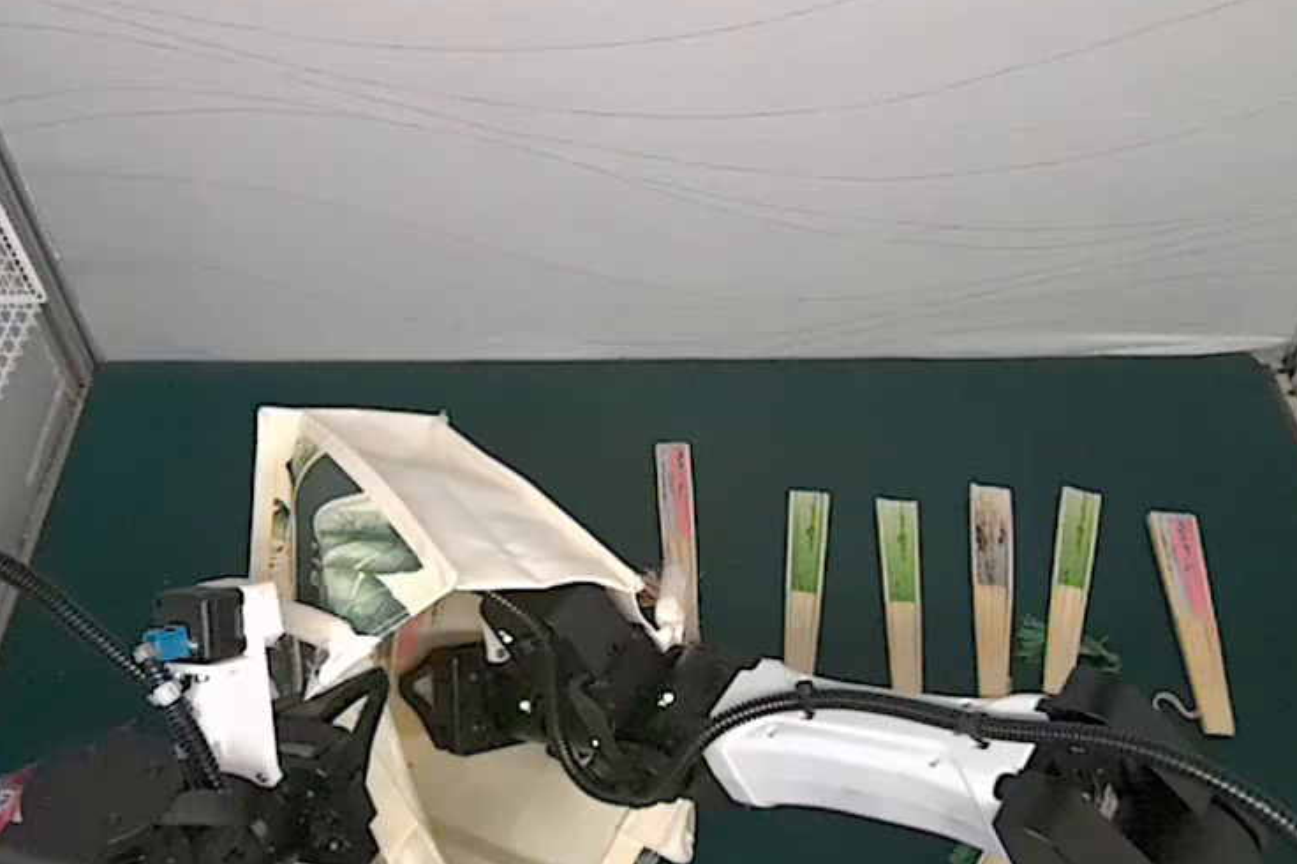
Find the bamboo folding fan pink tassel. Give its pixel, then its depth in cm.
(987, 510), 112.4 cm
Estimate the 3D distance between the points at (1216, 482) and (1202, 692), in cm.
22.9
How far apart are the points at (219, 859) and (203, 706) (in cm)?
6.6
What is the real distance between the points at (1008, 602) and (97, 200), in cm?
85.2
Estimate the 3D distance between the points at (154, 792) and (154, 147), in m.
0.749
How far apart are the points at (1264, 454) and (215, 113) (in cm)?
97.8
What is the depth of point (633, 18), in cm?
99.6
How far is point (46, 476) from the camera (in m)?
1.191
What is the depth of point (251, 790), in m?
0.581
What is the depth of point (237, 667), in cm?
57.6
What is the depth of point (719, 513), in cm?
112.3
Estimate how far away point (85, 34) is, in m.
0.993
